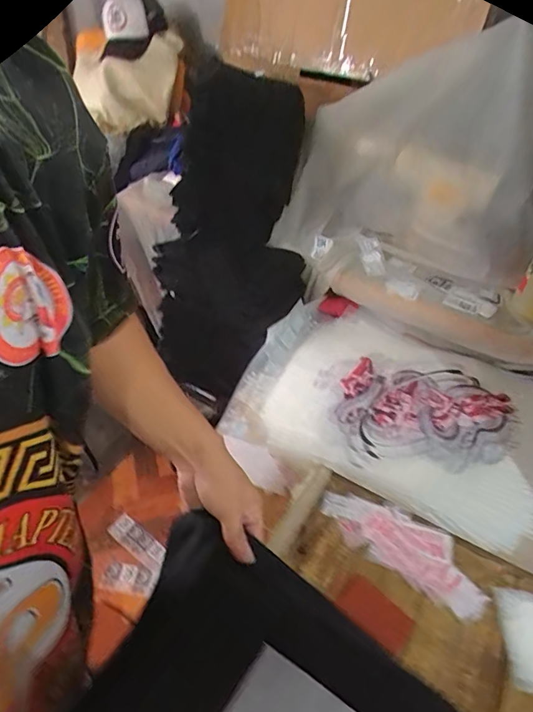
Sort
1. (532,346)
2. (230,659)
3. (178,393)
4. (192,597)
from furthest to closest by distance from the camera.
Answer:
1. (532,346)
2. (178,393)
3. (192,597)
4. (230,659)

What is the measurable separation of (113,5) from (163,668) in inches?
66.84

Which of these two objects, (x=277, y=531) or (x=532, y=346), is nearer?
(x=277, y=531)

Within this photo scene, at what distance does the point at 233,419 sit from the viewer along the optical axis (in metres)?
0.863

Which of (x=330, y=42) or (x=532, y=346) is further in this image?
(x=330, y=42)

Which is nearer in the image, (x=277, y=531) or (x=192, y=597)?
(x=192, y=597)

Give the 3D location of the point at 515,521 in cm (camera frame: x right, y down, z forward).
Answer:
(39.3, 26.1, 73.0)

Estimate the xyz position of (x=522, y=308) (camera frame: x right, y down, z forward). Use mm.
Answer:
(530, -97, 958)

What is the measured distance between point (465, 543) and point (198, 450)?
39.3 centimetres

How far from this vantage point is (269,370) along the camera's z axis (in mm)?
956

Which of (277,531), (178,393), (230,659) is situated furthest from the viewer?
(277,531)

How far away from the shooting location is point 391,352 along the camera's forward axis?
1040 mm

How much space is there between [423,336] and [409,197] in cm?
32.2

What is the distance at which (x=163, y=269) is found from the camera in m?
0.981

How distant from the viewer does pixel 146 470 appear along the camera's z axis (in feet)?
4.975

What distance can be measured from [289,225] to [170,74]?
0.722 metres

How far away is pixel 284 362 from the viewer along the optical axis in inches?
38.04

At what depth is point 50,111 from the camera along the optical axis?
0.223 m

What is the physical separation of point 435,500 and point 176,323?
0.662 m

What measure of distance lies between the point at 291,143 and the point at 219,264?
319mm

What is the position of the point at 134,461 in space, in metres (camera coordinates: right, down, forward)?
(-0.437, 0.350, 1.535)

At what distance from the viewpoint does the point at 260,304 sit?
106.7 cm

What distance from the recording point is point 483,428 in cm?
85.3
